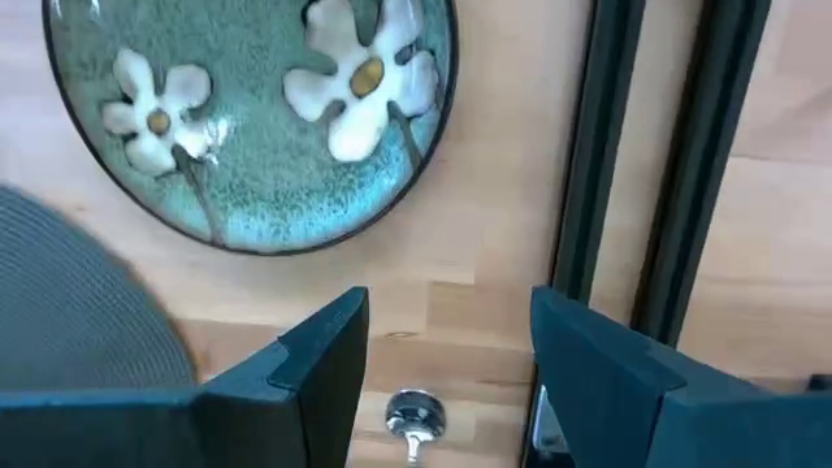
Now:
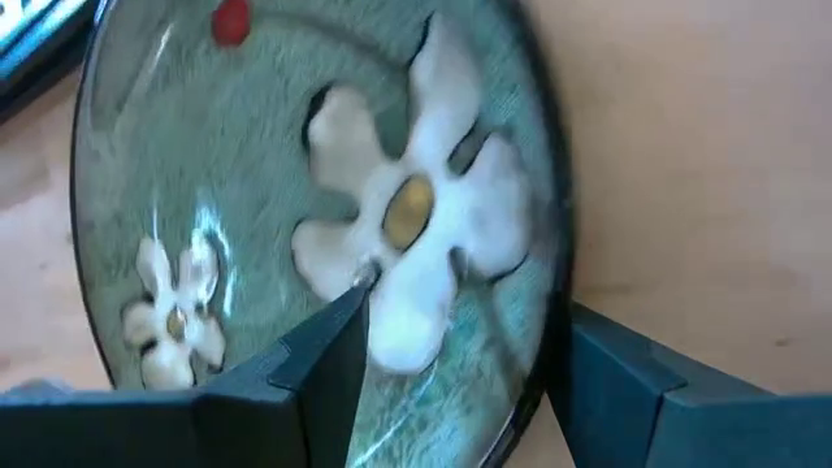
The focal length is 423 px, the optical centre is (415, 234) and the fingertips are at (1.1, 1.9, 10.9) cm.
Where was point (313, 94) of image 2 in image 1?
out of view
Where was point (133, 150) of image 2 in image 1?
out of view
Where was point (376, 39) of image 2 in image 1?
out of view
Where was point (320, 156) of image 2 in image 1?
[315, 32]
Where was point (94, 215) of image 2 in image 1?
[68, 15]
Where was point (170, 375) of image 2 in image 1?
[155, 159]
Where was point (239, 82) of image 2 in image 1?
out of view
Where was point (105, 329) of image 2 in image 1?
[85, 115]
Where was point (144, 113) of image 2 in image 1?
out of view
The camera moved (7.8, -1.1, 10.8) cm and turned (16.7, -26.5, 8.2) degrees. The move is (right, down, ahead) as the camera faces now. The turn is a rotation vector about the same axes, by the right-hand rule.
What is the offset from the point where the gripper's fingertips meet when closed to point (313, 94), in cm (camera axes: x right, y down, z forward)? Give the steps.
Match in image 1: out of view, so can't triangulate
Estimated depth ≈ 13.1 cm
Right of the camera = (x − centre x) × depth ÷ focal length = (313 − 415) × 13.1 ÷ 423 = -3.2 cm
Down from the camera = (y − centre y) × depth ÷ focal length = (94 − 234) × 13.1 ÷ 423 = -4.3 cm
Offset = (right, down, depth) − fingertips = (-3.2, -4.3, 13.1) − (1.1, 1.9, 10.9) = (-4.3, -6.2, 2.2) cm
Would the fingertips close on that exact spot? no
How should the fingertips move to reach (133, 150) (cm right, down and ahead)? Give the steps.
Match in image 1: out of view, so can't triangulate
Estimated depth ≈ 17.3 cm
Right of the camera ≈ -11.7 cm
Down from the camera ≈ -3.5 cm
Offset = (right, down, depth) − fingertips = (-11.7, -3.5, 17.3) − (1.1, 1.9, 10.9) = (-12.8, -5.4, 6.4) cm
Would the fingertips close on that exact spot? no
